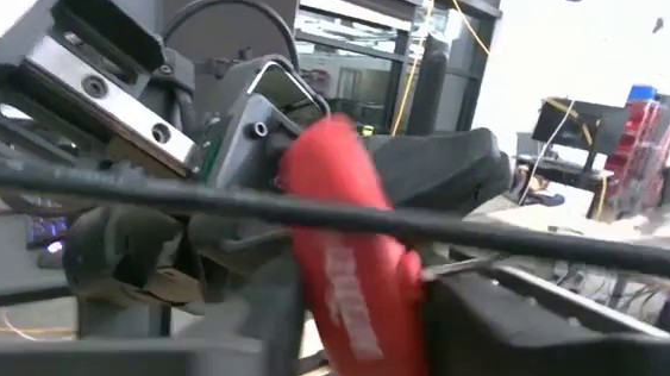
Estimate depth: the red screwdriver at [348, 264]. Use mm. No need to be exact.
81 millimetres.

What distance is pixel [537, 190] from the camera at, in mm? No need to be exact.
3436 millimetres.

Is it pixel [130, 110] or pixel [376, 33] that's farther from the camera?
Pixel [376, 33].

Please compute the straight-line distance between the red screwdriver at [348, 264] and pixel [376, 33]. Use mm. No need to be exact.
4250 millimetres.

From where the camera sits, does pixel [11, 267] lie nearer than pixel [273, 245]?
No.

